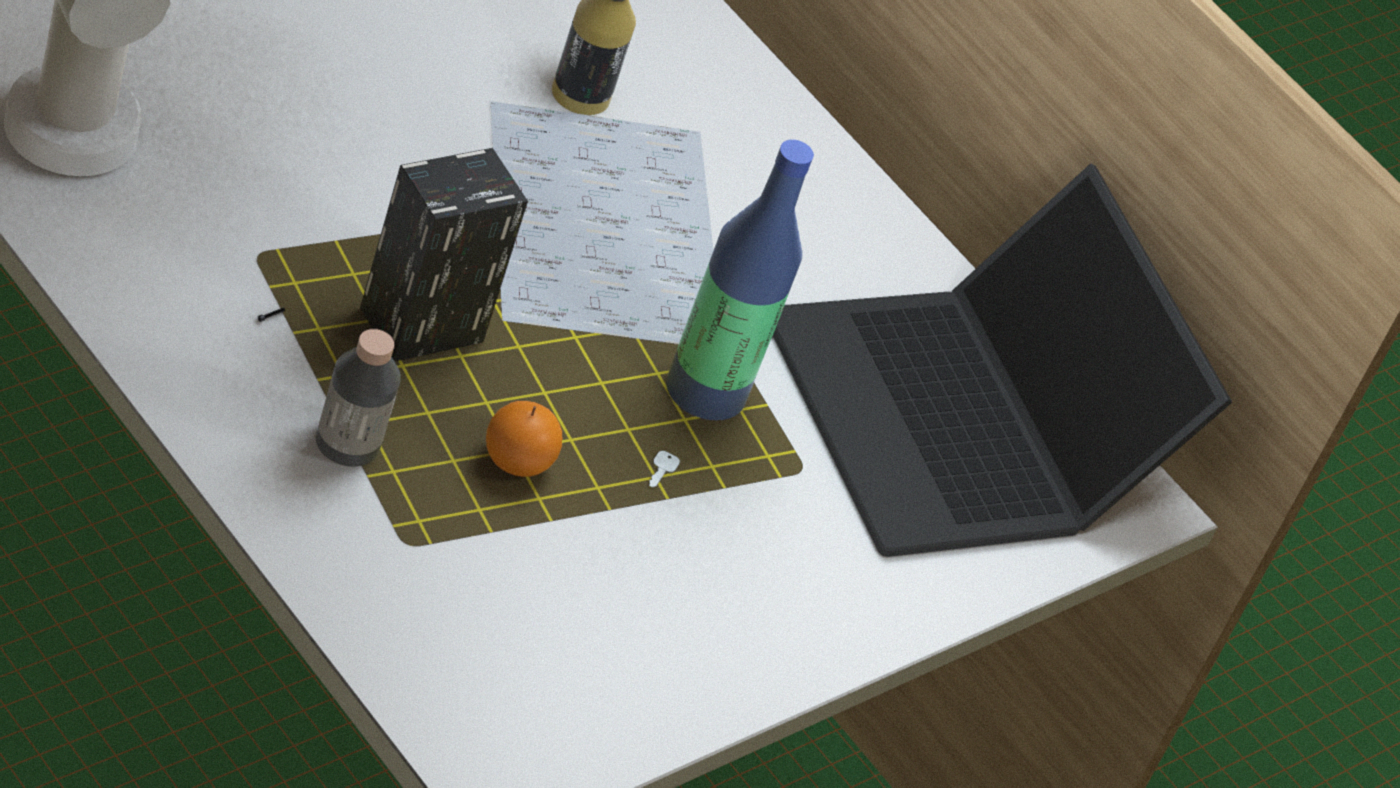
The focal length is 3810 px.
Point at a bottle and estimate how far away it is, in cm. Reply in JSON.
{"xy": [359, 401], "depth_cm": 323.8}
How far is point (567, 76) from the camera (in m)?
3.67
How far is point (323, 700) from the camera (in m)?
4.08
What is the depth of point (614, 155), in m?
3.66
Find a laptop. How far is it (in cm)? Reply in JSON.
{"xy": [1006, 385], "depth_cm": 356.5}
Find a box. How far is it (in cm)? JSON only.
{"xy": [443, 252], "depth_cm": 331.2}
